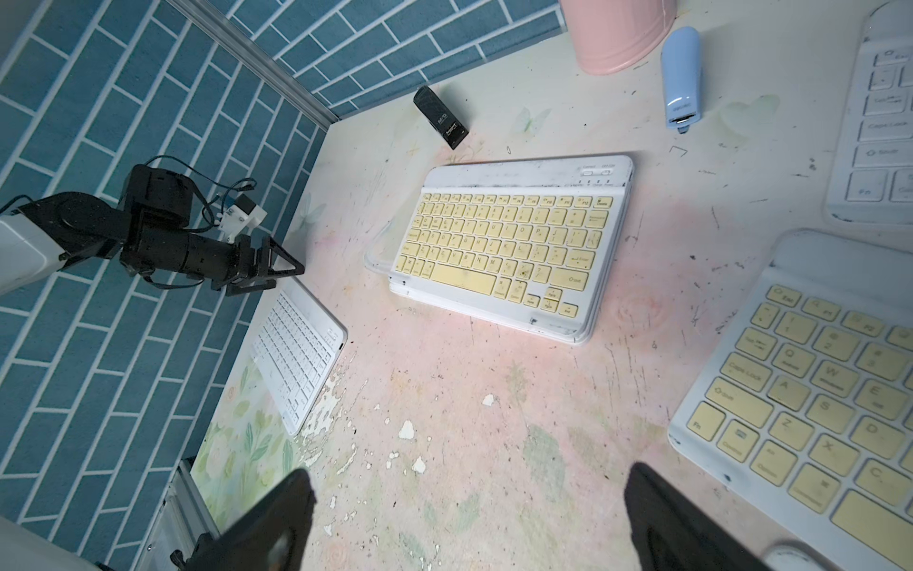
I need to point straight at the black stapler seen at column 441, row 116. How much left/right, how much up/down? In mm, please. Reply in plain English.

Just 29 millimetres to the left and 96 millimetres up.

how much do i slide the jaws over and up or down so they're lined up on the blue stick seen at column 682, row 73
In mm, please. Reply in plain English.

Translate 166 millimetres to the right and 120 millimetres up.

How far ahead of your fingertips is the black stapler seen at column 441, row 116, counting only the way the gripper faces? In mm, please. Reply in plain English.

About 406 millimetres.

How far should the end effector advance along its axis to be level with the blue stick seen at column 682, row 73? In mm, please. Reply in plain English.

226 millimetres along the approach axis.

